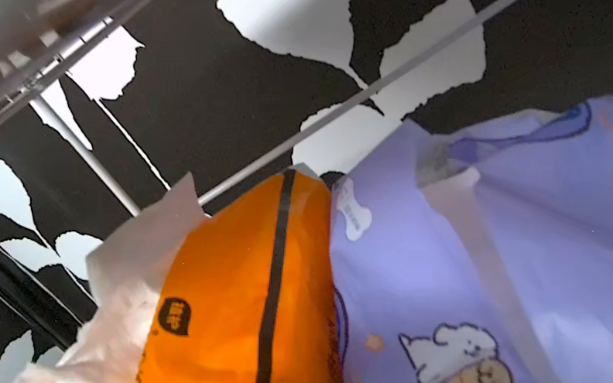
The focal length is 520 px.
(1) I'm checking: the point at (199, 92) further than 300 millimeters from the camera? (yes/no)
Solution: yes
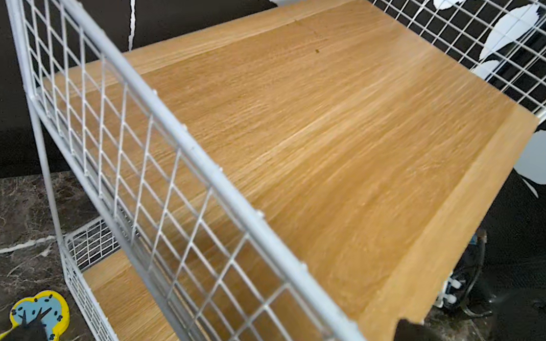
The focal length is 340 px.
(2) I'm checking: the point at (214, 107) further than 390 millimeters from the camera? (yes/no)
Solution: no
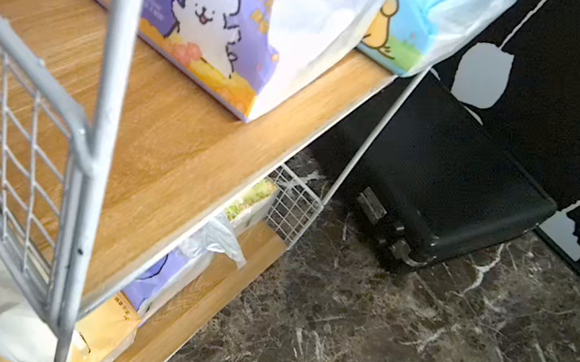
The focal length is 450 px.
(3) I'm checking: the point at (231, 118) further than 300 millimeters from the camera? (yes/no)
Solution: no
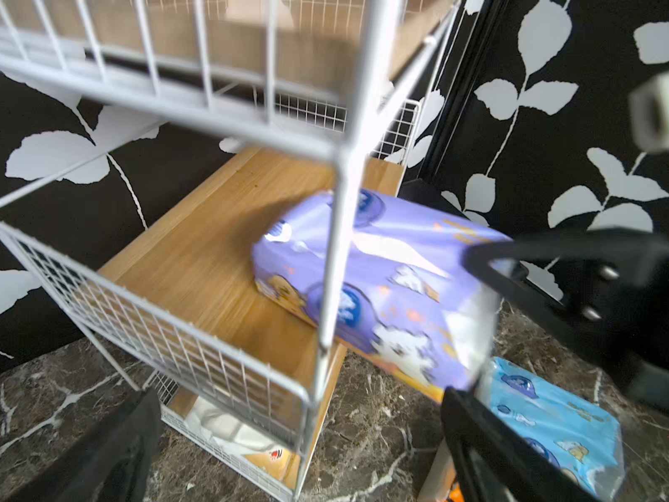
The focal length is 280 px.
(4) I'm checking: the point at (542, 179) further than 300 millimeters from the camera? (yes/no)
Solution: yes
